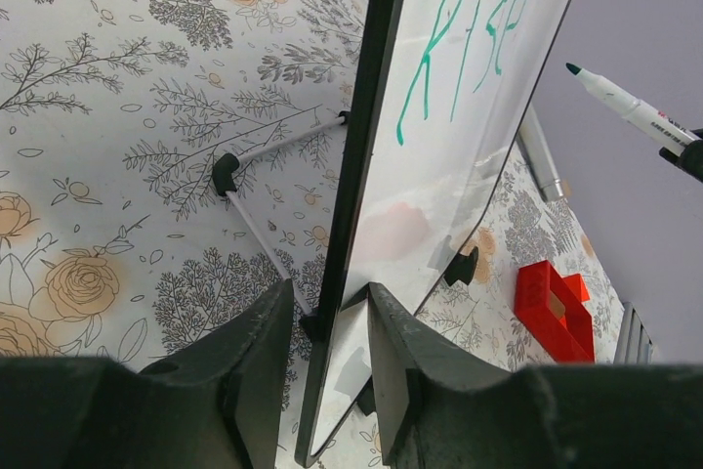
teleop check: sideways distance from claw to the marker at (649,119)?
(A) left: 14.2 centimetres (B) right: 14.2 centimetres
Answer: B
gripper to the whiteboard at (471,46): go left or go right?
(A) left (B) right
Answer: B
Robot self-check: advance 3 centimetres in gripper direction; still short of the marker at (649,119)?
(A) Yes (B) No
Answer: A
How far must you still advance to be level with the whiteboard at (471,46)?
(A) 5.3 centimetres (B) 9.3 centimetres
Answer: A
